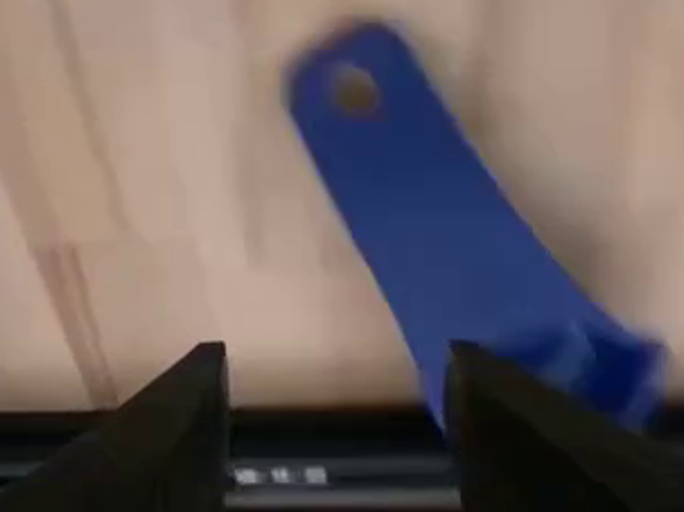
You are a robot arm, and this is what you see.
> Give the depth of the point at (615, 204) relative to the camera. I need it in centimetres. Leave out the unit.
18.0
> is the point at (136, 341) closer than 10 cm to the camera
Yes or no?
No.
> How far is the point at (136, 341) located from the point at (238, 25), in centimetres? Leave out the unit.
10.2
